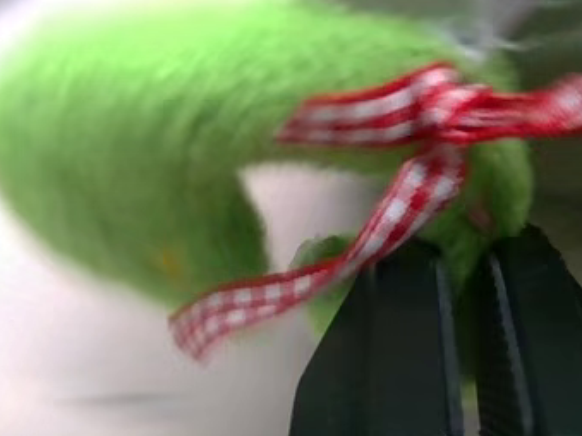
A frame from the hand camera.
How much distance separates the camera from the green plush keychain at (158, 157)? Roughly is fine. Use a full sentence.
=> The distance between the lens and the green plush keychain at (158, 157) is 9 cm.
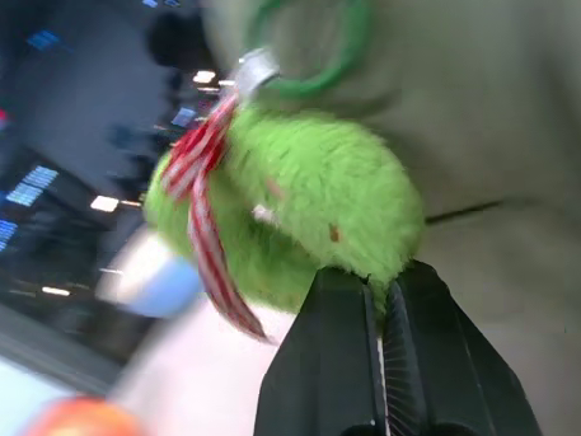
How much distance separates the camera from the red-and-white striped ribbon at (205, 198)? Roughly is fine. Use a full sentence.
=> The distance between the lens and the red-and-white striped ribbon at (205, 198) is 12 cm.
